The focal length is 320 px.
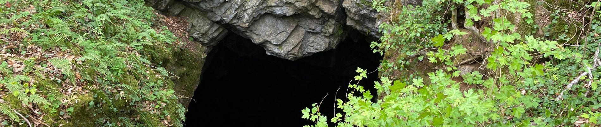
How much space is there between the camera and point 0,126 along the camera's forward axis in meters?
3.11

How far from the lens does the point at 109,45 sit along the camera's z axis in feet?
15.4

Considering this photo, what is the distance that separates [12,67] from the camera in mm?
3627

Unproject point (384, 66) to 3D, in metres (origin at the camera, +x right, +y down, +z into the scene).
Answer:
(1.55, 0.06, 5.83)

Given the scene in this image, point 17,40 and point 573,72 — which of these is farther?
point 17,40

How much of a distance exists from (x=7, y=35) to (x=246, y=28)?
20.5 ft

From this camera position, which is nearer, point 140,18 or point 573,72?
point 573,72

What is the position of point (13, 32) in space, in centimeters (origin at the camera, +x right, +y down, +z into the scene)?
(-381, -41, 418)

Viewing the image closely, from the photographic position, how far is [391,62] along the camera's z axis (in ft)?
19.9

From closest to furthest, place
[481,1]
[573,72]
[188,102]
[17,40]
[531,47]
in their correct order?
[531,47] < [481,1] < [573,72] < [17,40] < [188,102]

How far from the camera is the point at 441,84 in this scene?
239 centimetres

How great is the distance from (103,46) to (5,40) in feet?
3.50

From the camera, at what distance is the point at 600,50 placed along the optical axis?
3279mm

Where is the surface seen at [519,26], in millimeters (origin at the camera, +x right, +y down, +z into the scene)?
(2995, -507, 4305)

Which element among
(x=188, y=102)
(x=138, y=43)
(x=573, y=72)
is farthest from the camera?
(x=188, y=102)

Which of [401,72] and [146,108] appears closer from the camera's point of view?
[146,108]

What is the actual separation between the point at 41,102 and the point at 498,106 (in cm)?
476

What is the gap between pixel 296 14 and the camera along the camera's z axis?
10102 millimetres

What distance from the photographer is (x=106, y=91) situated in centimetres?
421

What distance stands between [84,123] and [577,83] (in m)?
5.50

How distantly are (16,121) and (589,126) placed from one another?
534 centimetres

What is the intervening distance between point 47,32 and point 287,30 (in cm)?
669

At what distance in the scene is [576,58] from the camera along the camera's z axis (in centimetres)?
275
